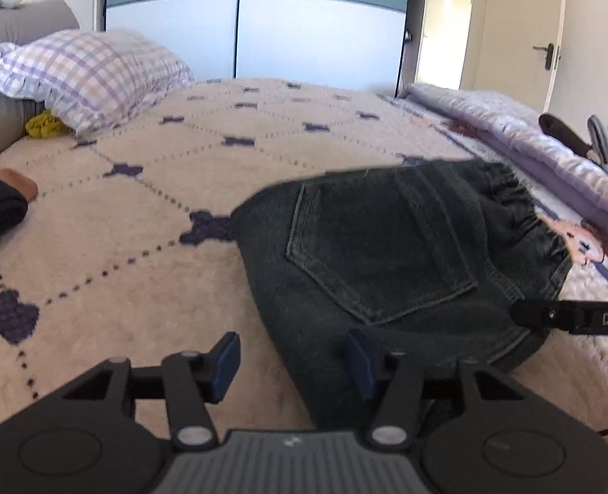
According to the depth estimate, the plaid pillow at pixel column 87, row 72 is 54.0 cm from the camera.
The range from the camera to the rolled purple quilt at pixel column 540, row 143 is 55.2 cm.
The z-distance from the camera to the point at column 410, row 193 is 22.9 cm.
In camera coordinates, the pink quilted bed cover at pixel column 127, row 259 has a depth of 25.5 cm.
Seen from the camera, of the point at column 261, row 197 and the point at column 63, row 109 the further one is the point at column 63, row 109.
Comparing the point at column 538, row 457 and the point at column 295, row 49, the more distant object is the point at column 295, row 49.
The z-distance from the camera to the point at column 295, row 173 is 43.9 cm.
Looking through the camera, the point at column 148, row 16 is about 127.0 cm away.
